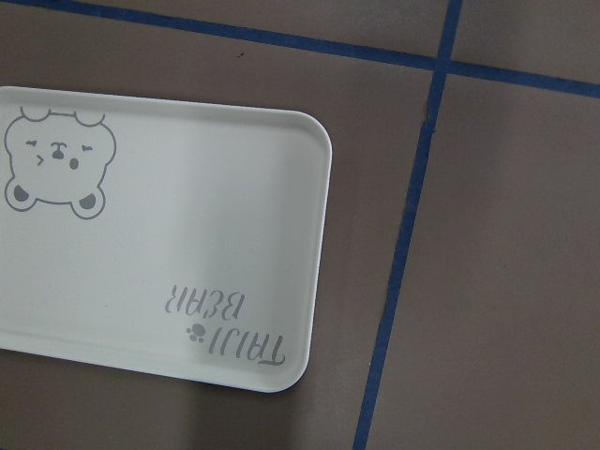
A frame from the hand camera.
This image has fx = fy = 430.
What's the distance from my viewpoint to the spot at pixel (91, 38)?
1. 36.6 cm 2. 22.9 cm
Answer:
1
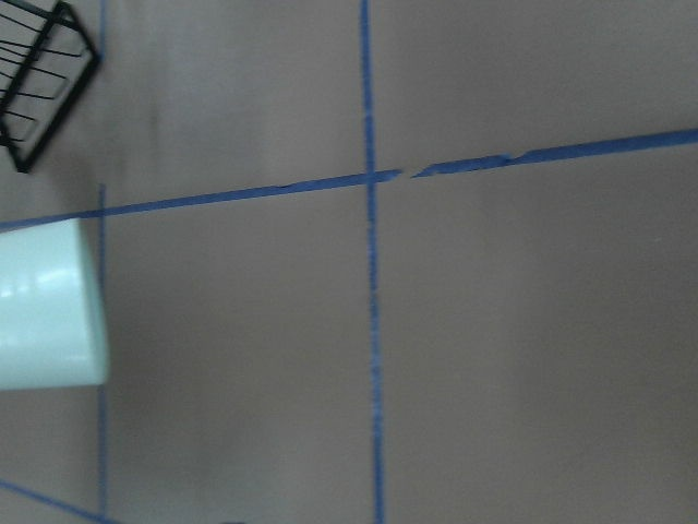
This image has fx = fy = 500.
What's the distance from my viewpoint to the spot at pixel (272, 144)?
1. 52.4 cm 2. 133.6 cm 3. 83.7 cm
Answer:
1
